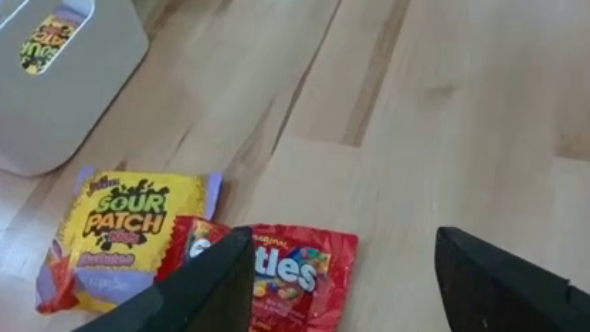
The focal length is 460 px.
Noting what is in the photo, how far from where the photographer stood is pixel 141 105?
0.28m

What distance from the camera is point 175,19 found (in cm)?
32.6

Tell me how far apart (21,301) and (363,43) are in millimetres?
227

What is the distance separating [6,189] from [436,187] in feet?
0.79

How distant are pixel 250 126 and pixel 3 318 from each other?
153mm

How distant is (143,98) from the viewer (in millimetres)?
287

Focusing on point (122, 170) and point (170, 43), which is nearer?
point (122, 170)

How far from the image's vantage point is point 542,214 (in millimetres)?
191

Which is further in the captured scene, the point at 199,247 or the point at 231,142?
the point at 231,142

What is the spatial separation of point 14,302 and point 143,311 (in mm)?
201

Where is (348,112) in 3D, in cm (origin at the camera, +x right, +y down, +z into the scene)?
(2.8, -2.8, 24.5)

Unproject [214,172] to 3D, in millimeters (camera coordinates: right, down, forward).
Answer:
(-41, 3, 236)

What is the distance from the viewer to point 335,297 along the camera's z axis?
18.8 centimetres

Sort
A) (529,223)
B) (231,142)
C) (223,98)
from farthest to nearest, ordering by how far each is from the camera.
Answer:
(223,98) → (231,142) → (529,223)

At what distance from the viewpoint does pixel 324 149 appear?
0.23 metres

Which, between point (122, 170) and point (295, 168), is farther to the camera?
point (122, 170)

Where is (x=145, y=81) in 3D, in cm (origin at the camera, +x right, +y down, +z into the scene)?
(-9.6, -5.4, 29.5)

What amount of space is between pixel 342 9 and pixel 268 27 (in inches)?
1.92

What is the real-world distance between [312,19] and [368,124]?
0.10m

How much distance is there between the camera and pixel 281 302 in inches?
7.20

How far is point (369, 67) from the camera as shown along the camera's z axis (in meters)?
0.26

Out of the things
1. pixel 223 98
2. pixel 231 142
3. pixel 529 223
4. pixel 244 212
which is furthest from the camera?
pixel 223 98

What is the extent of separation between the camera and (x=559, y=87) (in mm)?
224
